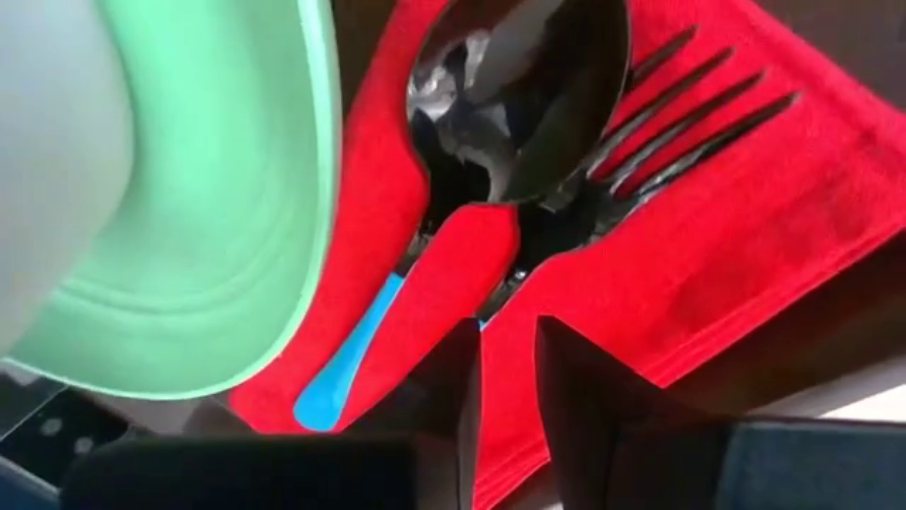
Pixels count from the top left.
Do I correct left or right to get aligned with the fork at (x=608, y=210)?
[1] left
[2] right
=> 2
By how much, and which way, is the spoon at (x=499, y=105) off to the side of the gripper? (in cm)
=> 0.3 centimetres left.
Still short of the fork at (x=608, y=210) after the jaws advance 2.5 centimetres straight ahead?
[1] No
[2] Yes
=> 1
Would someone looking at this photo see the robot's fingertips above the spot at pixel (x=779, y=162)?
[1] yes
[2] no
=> 2
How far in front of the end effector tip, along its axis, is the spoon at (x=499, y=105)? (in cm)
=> 1.2 centimetres.
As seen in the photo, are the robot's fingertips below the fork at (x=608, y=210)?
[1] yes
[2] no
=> 1
